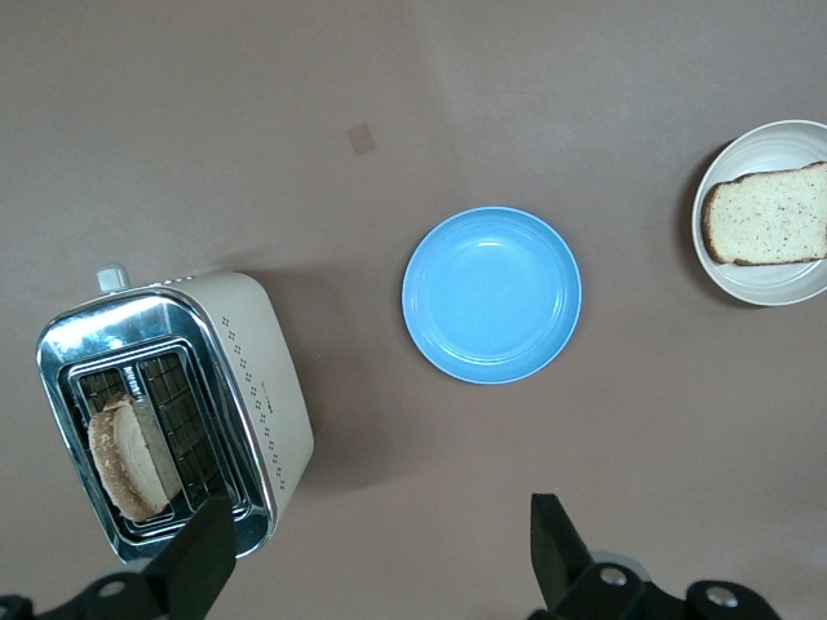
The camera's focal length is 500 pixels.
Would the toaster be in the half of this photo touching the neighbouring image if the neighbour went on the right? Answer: no
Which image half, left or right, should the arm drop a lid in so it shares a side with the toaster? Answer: left
